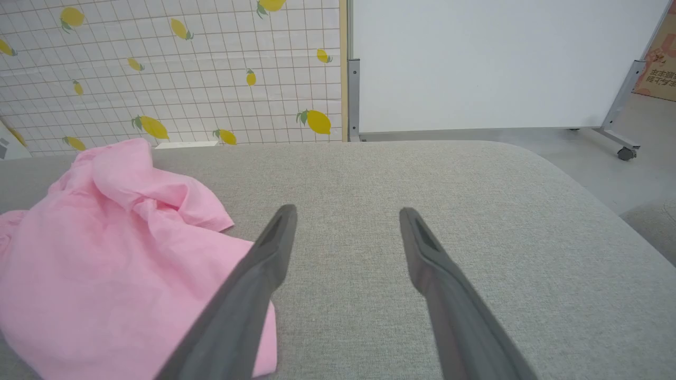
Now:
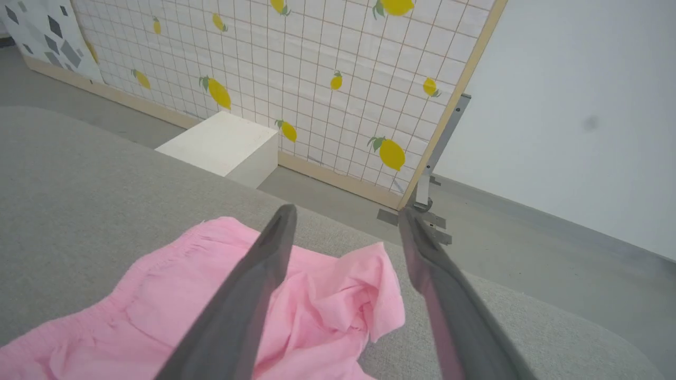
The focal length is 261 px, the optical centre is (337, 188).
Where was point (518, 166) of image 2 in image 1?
[418, 100]
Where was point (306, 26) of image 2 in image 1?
[210, 42]
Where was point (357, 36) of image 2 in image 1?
[253, 36]
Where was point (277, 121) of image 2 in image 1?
[214, 132]
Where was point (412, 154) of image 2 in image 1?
[333, 115]
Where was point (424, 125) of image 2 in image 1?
[332, 87]
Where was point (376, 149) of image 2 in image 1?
[304, 122]
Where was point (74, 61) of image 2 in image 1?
[1, 152]
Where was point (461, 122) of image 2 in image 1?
[362, 82]
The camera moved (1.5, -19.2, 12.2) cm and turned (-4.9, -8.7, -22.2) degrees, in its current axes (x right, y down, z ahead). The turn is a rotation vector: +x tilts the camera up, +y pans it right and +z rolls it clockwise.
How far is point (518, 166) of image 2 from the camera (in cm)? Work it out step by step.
Same point in image 1: (418, 100)
Lens distortion: small
With the camera's turn undone = (418, 100) rotated by (4.9, 8.7, 22.2) degrees = (502, 117)
Parallax in y = 117 - 166 = -49 px
Pixels from centre = 117 - 188 = -71 px
Depth = (focal length * move down - pixels from centre * move ahead) / parallax = (261 * (-19.2) - (-71) * 12.2) / (-49) = (-5011.2 - (-866.2)) / (-49) = -4145 / (-49) = 84.6 cm
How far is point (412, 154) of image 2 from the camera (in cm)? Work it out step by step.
Same point in image 1: (333, 115)
Lens distortion: small
With the camera's turn undone = (333, 115) rotated by (4.9, 8.7, 22.2) degrees = (406, 101)
Parallax in y = 101 - 154 = -53 px
Pixels from centre = 101 - 188 = -87 px
Depth = (focal length * move down - pixels from centre * move ahead) / parallax = (261 * (-19.2) - (-87) * 12.2) / (-53) = (-5011.2 - (-1061.4)) / (-53) = -3949.8 / (-53) = 74.5 cm
